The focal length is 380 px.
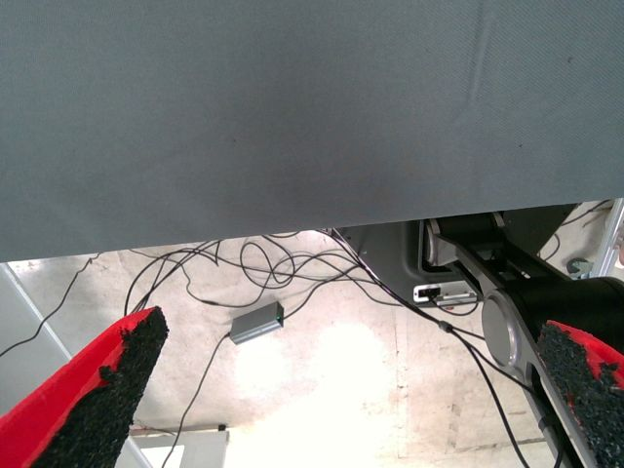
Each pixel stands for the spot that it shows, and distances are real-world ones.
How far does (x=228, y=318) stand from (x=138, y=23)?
1.499 m

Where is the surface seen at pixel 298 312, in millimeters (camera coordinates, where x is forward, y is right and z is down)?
(1558, -81, 307)

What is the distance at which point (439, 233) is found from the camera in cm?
86.1

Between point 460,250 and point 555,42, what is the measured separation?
0.621m

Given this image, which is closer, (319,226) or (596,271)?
(319,226)

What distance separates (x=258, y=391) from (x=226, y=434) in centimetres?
40.6

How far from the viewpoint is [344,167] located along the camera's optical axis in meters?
0.216

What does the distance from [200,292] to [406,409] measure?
4.059 ft

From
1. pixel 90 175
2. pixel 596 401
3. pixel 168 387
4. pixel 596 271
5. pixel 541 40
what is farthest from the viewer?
pixel 168 387

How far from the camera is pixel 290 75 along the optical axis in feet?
0.615

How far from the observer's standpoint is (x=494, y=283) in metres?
0.615

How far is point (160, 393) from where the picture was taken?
1876mm

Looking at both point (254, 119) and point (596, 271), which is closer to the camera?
point (254, 119)

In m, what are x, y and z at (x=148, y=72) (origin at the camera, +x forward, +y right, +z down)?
(0.184, -0.083, -0.081)

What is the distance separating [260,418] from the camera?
2.001 metres

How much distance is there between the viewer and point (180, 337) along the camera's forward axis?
1.644 meters

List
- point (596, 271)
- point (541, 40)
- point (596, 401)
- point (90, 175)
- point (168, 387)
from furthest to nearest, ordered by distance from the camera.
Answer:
point (168, 387), point (596, 271), point (90, 175), point (541, 40), point (596, 401)

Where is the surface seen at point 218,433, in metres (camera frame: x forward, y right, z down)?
(2.047, -0.542, 1.065)

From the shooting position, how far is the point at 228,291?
4.895ft

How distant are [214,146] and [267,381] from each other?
1786 mm

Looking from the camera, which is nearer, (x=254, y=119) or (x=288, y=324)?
(x=254, y=119)

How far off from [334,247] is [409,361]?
0.743 meters

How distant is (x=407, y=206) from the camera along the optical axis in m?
0.231
